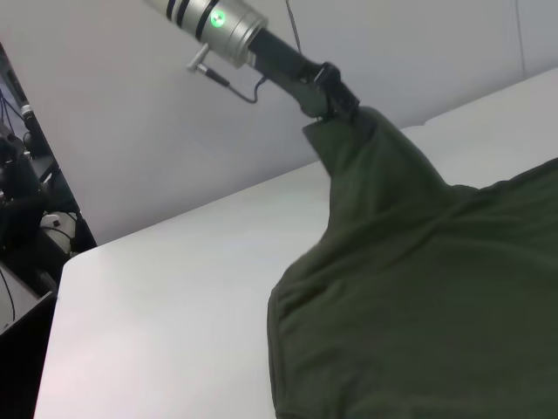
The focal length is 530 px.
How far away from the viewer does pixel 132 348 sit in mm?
496

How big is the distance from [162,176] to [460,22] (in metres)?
0.546

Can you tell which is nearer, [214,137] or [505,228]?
[505,228]

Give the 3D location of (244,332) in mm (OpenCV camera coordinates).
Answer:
(-35, 107, 467)

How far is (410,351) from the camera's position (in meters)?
0.377

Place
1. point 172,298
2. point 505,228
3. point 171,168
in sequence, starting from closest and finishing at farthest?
point 505,228 < point 172,298 < point 171,168

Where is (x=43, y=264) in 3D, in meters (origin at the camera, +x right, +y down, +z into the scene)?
(-0.774, 0.171, 1.712)

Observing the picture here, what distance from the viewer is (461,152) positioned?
0.708 metres

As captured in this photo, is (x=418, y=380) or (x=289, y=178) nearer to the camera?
(x=418, y=380)

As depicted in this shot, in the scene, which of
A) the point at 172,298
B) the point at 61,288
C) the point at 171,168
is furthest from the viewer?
the point at 171,168

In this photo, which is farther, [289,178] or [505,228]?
[289,178]

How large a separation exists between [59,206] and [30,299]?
1.193 ft

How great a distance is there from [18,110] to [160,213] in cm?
136.3

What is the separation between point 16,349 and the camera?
607 millimetres

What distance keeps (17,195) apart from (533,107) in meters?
1.248

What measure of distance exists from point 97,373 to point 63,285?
0.782 feet

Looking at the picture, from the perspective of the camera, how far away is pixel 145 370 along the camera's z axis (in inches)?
18.03

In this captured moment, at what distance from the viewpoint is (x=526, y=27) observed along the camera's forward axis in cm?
91.8

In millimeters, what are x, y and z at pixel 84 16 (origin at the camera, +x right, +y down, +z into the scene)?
(-264, -257, 705)

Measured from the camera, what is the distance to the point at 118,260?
0.709 m

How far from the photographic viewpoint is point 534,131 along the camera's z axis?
0.702m

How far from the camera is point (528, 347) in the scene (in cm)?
34.8

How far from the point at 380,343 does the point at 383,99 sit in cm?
57.2
